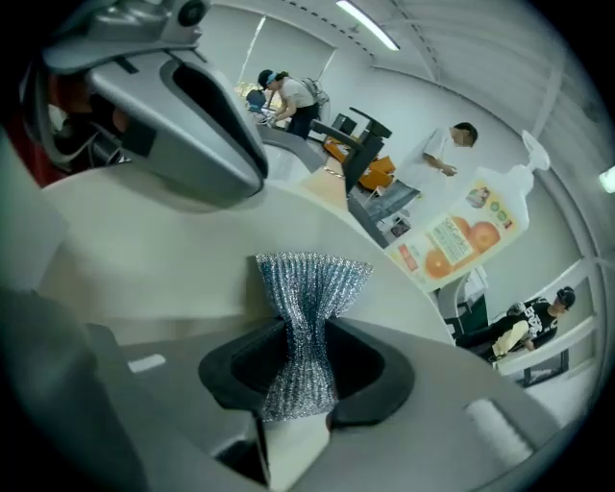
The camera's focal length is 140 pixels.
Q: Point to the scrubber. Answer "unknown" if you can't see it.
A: (308, 288)
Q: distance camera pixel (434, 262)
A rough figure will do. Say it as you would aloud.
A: One hundred fifty-four millimetres.
